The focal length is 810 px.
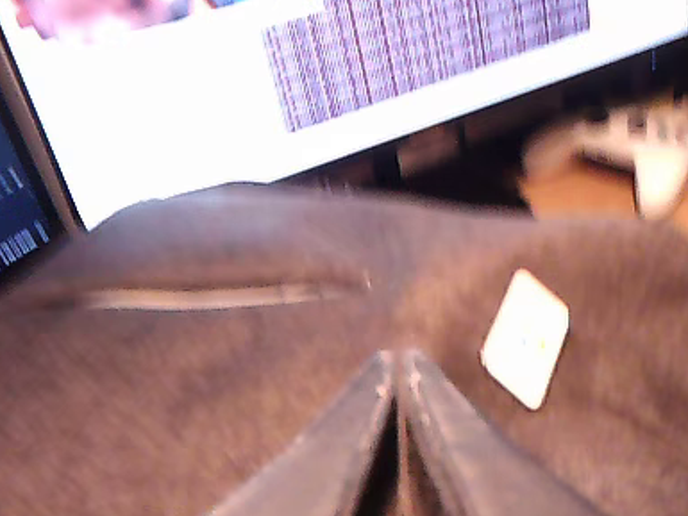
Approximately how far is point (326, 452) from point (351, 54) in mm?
526

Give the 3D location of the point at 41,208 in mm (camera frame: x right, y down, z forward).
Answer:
(-208, -35, 566)

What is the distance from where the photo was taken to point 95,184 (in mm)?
577

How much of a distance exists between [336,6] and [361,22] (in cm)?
2.3

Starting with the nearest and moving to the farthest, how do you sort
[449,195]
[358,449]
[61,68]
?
[358,449], [61,68], [449,195]

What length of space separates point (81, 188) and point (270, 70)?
15.7cm

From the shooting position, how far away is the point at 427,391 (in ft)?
0.375

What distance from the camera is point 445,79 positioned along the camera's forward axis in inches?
24.70

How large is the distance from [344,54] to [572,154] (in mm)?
279

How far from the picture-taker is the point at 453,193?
0.752 metres

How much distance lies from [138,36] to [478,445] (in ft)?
1.635

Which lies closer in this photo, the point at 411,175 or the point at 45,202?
the point at 45,202

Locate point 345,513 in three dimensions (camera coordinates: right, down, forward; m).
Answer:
(0.000, 0.026, 0.086)

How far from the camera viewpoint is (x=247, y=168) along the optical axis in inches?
24.00

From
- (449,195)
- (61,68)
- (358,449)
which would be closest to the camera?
(358,449)

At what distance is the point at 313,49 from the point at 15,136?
0.212 meters

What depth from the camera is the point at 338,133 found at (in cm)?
61.9

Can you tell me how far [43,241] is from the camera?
1.877ft

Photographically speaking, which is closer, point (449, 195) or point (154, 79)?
point (154, 79)

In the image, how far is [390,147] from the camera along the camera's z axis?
644 millimetres

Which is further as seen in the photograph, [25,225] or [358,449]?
[25,225]

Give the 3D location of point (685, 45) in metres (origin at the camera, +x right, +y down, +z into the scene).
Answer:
(0.305, -0.190, 0.705)

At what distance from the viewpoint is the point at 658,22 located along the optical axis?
26.70 inches
